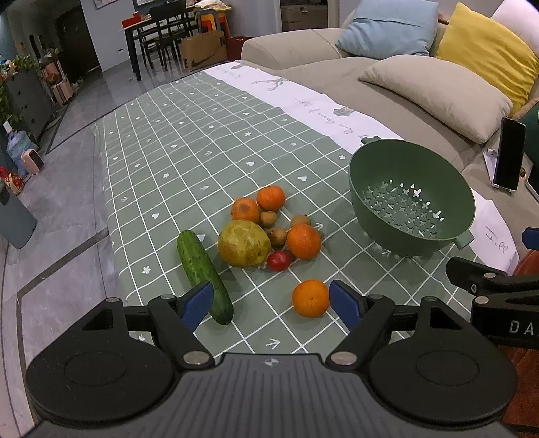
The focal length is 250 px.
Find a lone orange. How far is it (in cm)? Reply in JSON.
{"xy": [311, 298], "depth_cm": 26.6}
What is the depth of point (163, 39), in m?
2.24
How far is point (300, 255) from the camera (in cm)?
31.6
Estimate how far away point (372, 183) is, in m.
0.40
